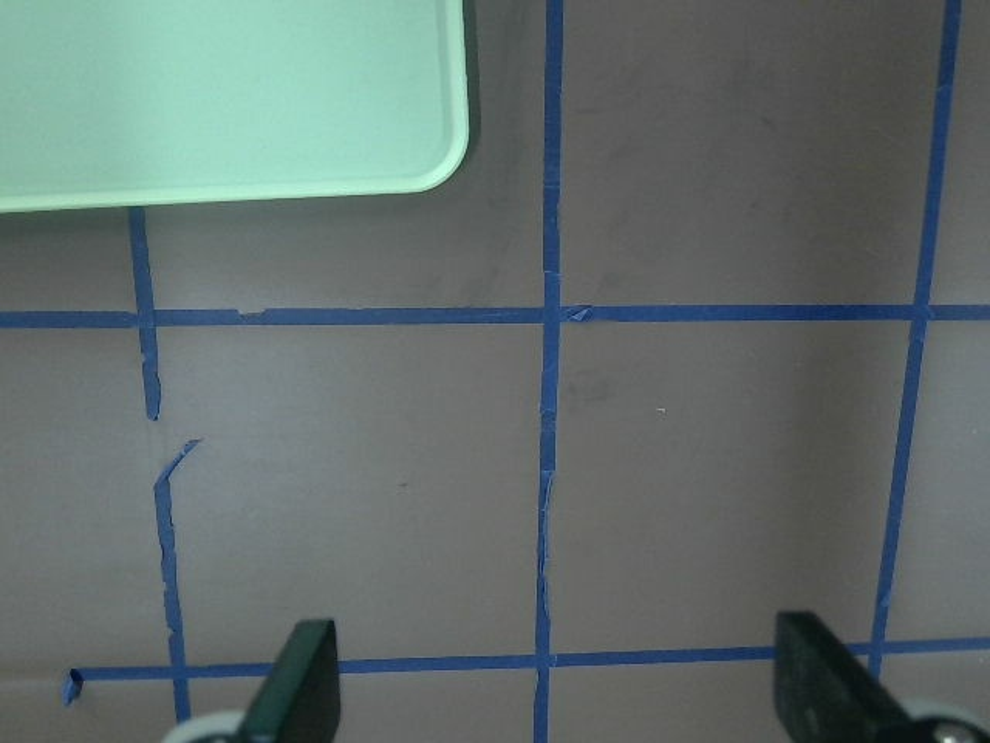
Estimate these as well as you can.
1. up or down, tool frame, gripper line to the smooth mint-green tray located at x=139, y=101, how far
Up: 18.4 cm.
2. Is the smooth mint-green tray located at x=139, y=101 right of the gripper or left of it?
Left.
3. If the end effector travels 12 cm straight along where it's pointed, does it stop short of the smooth mint-green tray located at x=139, y=101? Reply YES or NO.
YES.
